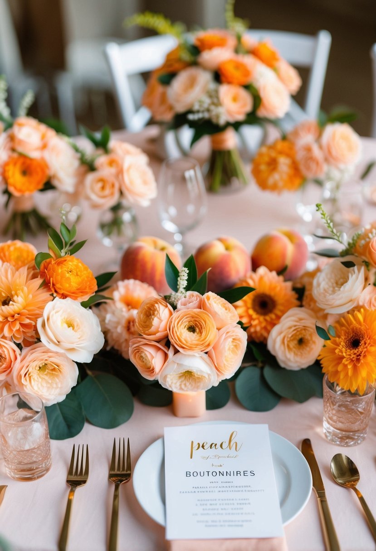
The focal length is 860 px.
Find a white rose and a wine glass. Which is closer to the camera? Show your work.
White rose: at (70, 329), depth ~ 112.1 cm
Wine glass: at (181, 198), depth ~ 146.6 cm
Compare the depths: 112.1 < 146.6
Closer to the camera: white rose
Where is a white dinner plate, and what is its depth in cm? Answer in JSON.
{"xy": [283, 474], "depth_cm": 112.4}
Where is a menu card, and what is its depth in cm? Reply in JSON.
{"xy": [220, 482], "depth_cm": 111.2}
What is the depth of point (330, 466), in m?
1.15
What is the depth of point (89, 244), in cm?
161.2
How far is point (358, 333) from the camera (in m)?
1.14
